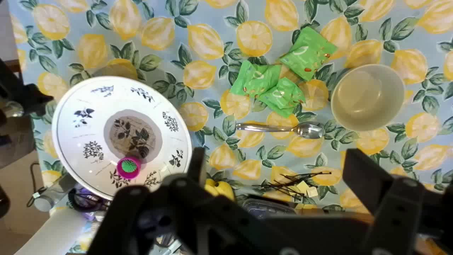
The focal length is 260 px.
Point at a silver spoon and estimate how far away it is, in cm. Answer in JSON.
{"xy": [272, 128], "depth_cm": 63.6}
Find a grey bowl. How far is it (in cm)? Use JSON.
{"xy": [368, 97], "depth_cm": 58.0}
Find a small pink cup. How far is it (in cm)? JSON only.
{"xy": [128, 168], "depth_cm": 66.7}
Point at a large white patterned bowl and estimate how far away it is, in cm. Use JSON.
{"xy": [89, 117], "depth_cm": 63.9}
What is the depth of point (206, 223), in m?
0.09
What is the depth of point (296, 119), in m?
0.63
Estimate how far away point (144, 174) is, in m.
0.70
